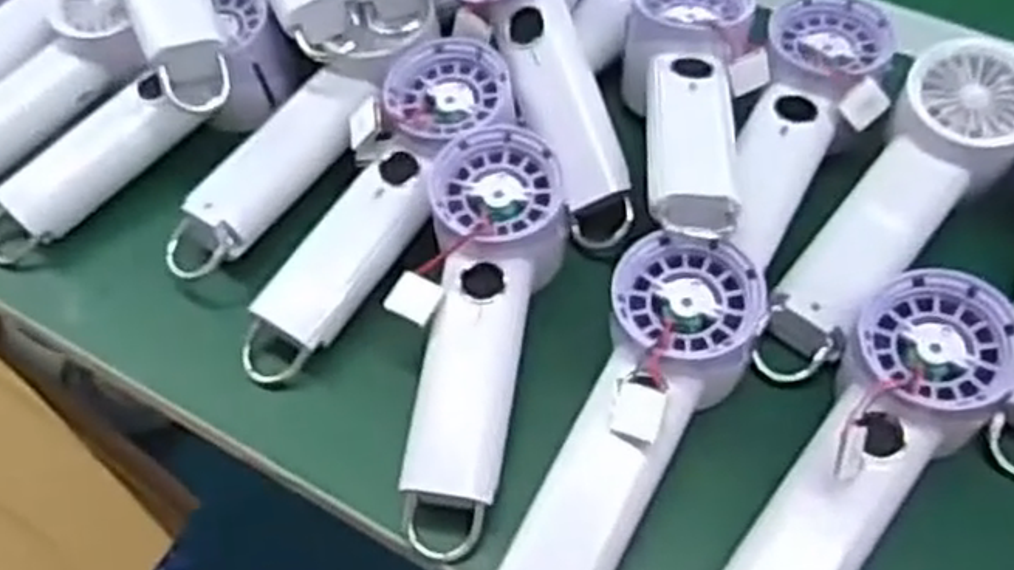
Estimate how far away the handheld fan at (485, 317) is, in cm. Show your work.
Opposite edges: (520, 125), (405, 540)
Real size: about 19.5 cm
Apparent size = sqrt((520 - 405)^2 + (540 - 125)^2) = 431 px
Focal length: about 1020 px
Distance from the camera = focal length * real size / apparent size = 1020 * 19.5 / 431 = 46.1 cm
